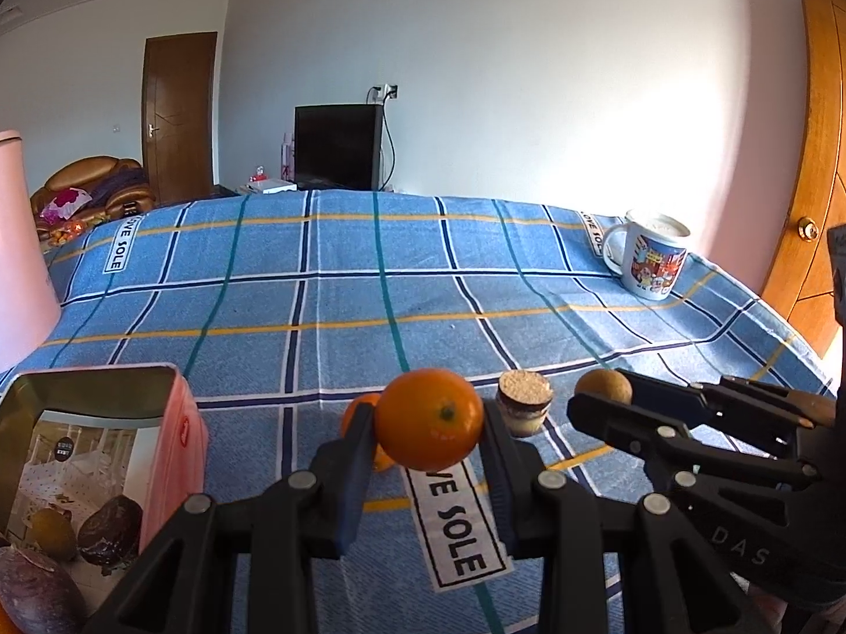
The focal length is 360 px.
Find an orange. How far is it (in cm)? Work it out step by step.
Pixel: (429, 412)
Edges: (374, 419), (482, 419)
Apparent size = 482 - 374 = 108 px
Actual size: about 3.2 cm
Distance = focal length * actual size / apparent size = 360 * 3.2 / 108 = 10.7 cm
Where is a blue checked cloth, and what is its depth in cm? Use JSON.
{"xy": [286, 304], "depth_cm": 29.2}
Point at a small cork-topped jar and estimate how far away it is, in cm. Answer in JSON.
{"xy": [525, 393], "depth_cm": 19.1}
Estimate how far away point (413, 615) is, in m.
0.108
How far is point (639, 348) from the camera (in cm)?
28.3
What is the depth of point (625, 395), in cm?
13.9
